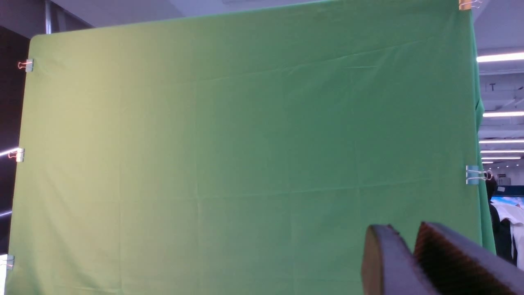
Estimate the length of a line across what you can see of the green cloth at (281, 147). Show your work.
Real span: about 87.6 cm
Endpoints: (23, 147), (477, 147)
Span in the image = 477 - 23 = 454 px
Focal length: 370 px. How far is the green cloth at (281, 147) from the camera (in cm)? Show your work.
Depth = focal length * real span / span in the image = 370 * 87.6 / 454 = 71.4 cm
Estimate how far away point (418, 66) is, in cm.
60.4
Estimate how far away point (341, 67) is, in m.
0.636
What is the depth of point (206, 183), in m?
0.689
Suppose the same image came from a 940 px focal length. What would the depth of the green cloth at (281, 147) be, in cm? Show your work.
Depth = focal length * real span / span in the image = 940 * 87.6 / 454 = 181.4 cm
